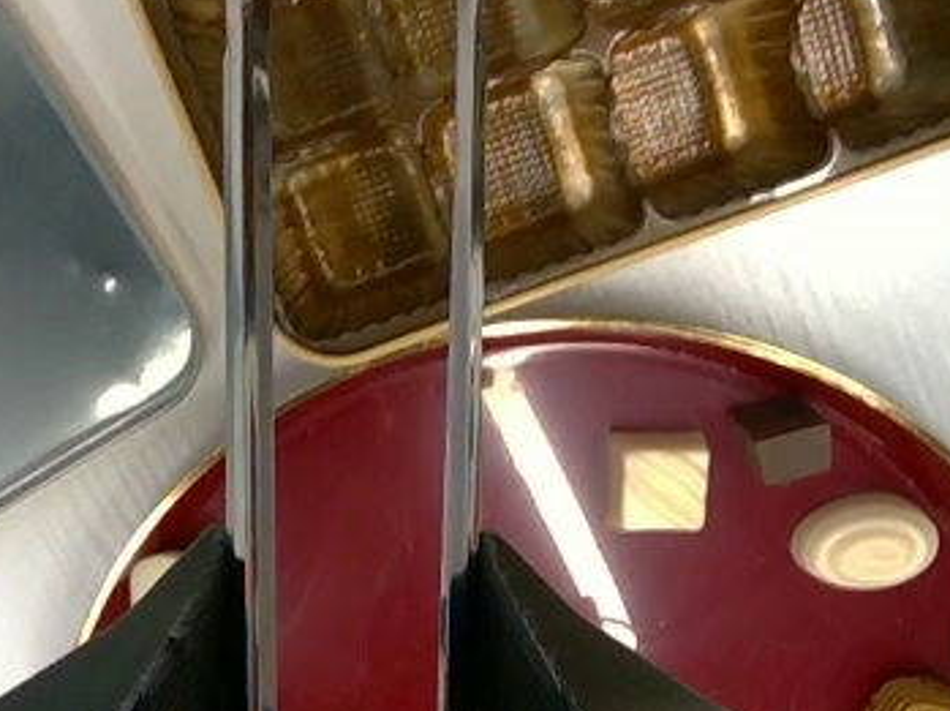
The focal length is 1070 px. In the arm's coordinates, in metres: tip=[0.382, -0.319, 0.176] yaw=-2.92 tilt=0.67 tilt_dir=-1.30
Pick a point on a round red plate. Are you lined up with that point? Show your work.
Round red plate: at (793, 652)
Going straight down, the gripper lands at: (378, 382)
Gap right in the picture: about 0.123 m
Gap up in the picture: about -0.083 m
Picture right, in the arm's axes = (cos(yaw), sin(yaw)) = (cos(-2.92), sin(-2.92)) = (-0.976, -0.220)
Picture up, in the arm's axes = (-sin(yaw), cos(yaw)) = (0.220, -0.976)
Move = gap right * picture right + gap up * picture up = 0.123 * (-0.976, -0.220) + (-0.083) * (0.220, -0.976) = (-0.138, 0.054) m
New position = tip + move = (0.382, -0.319) + (-0.138, 0.054) = (0.244, -0.265) m
Length of the move = sqrt((-0.138)^2 + 0.054^2) = 0.148 m
Lined up (within 0.02 m)? 0.148 >= 0.02, so no
